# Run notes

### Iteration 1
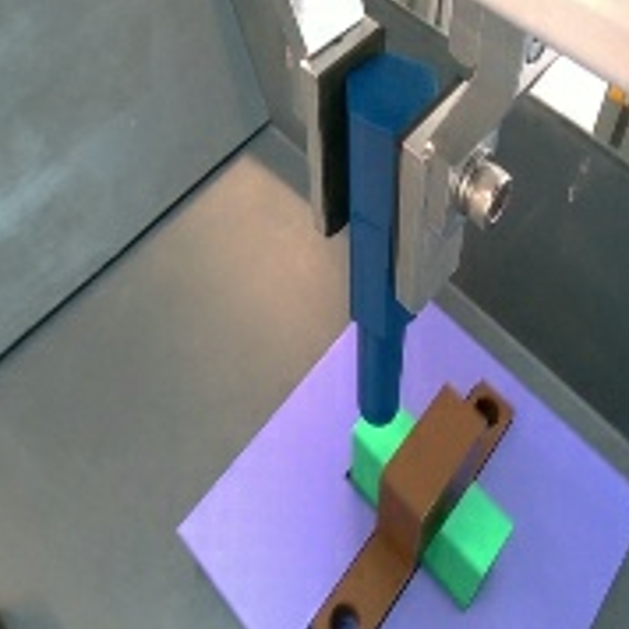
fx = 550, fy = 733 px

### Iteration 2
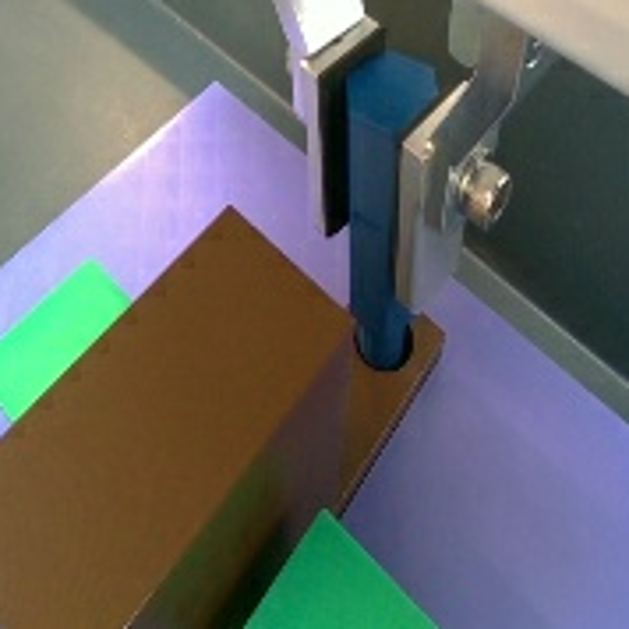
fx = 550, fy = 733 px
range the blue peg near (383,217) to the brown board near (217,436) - 66 mm
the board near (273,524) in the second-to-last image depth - 370 mm
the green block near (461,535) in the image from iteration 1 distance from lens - 303 mm
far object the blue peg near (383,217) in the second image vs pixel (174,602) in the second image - the blue peg near (383,217) in the second image
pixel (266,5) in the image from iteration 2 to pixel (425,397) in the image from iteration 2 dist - 199 mm
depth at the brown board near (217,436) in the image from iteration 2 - 85 mm
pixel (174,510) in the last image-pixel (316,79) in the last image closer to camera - pixel (174,510) in the last image
